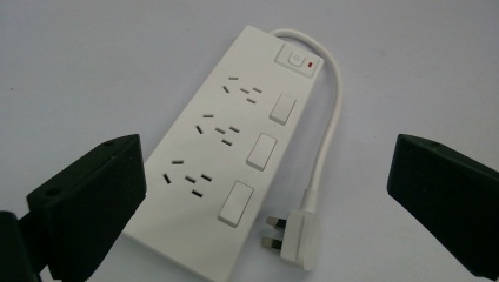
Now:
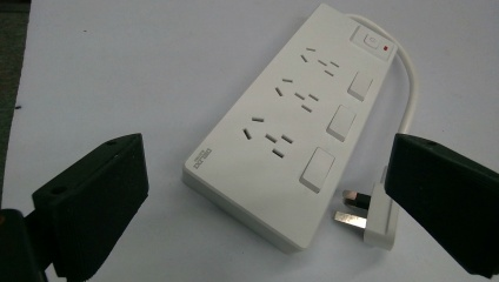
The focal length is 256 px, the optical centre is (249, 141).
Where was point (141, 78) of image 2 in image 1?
[71, 130]
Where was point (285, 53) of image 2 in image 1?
[207, 87]
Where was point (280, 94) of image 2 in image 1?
[200, 132]
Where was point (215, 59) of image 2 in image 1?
[145, 98]
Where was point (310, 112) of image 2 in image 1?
[230, 145]
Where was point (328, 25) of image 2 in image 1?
[253, 48]
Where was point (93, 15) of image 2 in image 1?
[19, 71]
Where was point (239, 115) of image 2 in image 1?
[159, 161]
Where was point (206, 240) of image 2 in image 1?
out of view
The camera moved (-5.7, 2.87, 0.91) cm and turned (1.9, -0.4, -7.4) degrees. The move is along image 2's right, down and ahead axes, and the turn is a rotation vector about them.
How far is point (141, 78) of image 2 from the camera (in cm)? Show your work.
In image 1: (71, 130)
Lens distortion: small
With the camera's turn undone = (71, 130) rotated by (-1.9, 0.4, 7.4) degrees = (76, 116)
Disparity in x = 76 − 141 = -65 px
Pixels from centre = 76 − 249 = -173 px
Depth = (focal length × move right − pixels from centre × move ahead) ÷ disparity = (256 × (-5.7) − (-173) × 0.91) ÷ (-65) = (-1459.2 − (-157.43)) ÷ (-65) = -1301.77 ÷ (-65) = 20.0 cm
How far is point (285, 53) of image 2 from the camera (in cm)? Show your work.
In image 1: (207, 87)
Lens distortion: small
With the camera's turn undone = (207, 87) rotated by (-1.9, 0.4, 7.4) degrees = (216, 91)
Disparity in x = 216 − 285 = -69 px
Pixels from centre = 216 − 249 = -33 px
Depth = (focal length × move right − pixels from centre × move ahead) ÷ disparity = (256 × (-5.7) − (-33) × 0.91) ÷ (-69) = (-1459.2 − (-30.03)) ÷ (-69) = -1429.17 ÷ (-69) = 20.7 cm
